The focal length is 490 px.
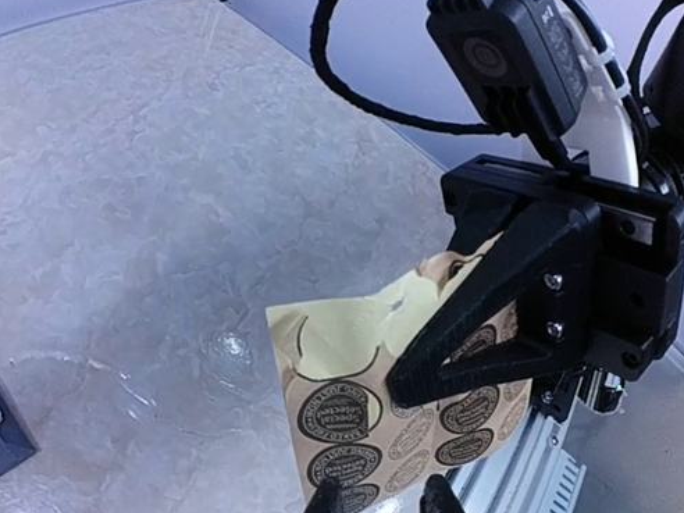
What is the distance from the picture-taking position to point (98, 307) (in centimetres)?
35.1

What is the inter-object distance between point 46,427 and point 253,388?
160mm

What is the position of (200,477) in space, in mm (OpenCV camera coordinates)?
(-99, 151, 306)

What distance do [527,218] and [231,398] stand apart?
0.900ft

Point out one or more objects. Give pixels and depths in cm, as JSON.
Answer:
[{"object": "sticker sheet", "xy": [341, 409], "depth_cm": 14.6}]

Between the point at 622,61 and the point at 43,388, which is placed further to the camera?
the point at 622,61

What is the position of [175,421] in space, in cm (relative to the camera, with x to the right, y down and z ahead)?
(-11.9, 11.7, 32.4)

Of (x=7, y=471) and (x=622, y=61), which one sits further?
(x=622, y=61)

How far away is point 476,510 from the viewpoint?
363 millimetres

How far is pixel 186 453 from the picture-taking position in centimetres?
31.3

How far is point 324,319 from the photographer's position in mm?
130

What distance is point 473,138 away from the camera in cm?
65.6

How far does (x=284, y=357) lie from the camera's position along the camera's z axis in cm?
12.9

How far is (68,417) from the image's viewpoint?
11.51 inches

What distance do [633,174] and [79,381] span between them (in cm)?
35.2

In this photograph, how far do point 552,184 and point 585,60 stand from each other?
0.163ft

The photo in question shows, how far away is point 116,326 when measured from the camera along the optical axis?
34.9cm
